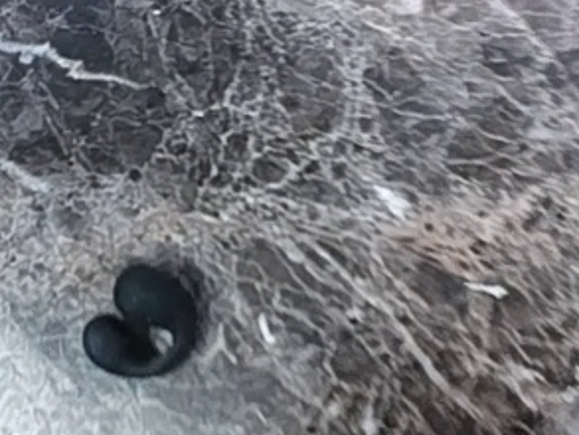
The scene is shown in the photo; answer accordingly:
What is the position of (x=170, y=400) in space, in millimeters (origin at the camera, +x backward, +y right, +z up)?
(-150, -26, -42)

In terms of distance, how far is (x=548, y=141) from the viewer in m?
0.152

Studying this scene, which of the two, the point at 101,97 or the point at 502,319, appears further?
the point at 101,97

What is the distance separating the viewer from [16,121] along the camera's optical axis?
172mm

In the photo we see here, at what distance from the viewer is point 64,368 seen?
0.507 ft

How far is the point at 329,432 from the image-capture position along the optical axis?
0.144 metres

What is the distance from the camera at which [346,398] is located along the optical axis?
145 millimetres

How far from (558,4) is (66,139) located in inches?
5.20

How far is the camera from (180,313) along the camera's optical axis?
150 millimetres

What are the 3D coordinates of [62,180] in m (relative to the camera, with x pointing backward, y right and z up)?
(-0.166, -0.058, 0.009)

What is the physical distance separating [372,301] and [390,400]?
0.022m

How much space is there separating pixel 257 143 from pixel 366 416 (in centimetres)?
6.8

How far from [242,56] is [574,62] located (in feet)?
0.274

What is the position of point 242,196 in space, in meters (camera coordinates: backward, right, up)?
(-0.159, -0.011, 0.005)

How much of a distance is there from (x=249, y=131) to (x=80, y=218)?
0.047 metres

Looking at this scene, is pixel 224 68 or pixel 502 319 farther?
pixel 224 68

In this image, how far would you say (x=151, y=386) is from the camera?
151mm

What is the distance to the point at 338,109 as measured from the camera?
0.526 ft

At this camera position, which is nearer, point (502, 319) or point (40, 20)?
point (502, 319)

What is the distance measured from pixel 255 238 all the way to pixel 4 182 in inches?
2.74

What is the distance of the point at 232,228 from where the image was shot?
157mm
